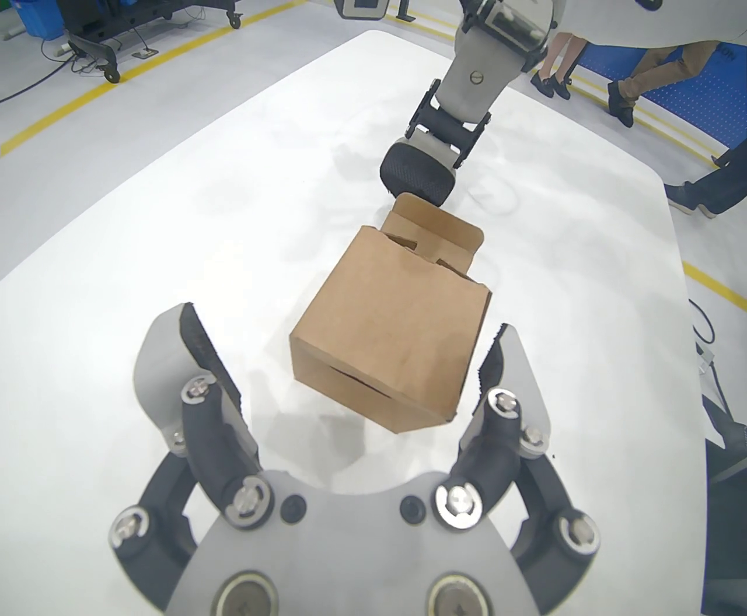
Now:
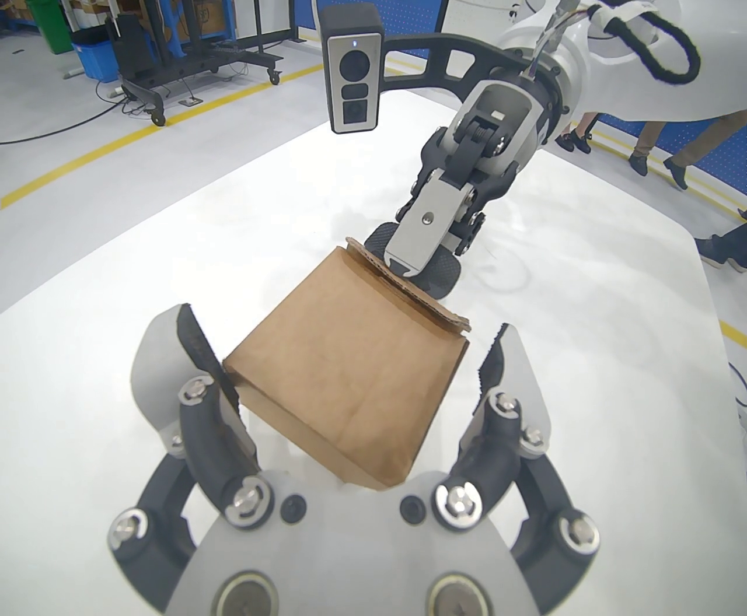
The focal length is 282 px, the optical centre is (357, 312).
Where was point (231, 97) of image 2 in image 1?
[189, 45]
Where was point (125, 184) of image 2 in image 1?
[85, 148]
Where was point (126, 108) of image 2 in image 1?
[76, 66]
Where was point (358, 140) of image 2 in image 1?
[340, 80]
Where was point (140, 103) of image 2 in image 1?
[90, 59]
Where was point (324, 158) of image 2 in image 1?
[308, 99]
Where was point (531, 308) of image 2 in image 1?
[515, 238]
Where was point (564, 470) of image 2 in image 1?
[546, 371]
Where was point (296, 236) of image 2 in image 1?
[290, 178]
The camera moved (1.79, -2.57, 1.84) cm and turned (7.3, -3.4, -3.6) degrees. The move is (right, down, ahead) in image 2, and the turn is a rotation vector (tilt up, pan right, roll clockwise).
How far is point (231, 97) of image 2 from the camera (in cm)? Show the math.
In image 1: (189, 45)
Lens distortion: too large to triangulate
Depth ≈ 184.0 cm
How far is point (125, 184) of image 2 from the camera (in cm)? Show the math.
In image 1: (85, 148)
Lens distortion: too large to triangulate
Depth ≈ 122.5 cm
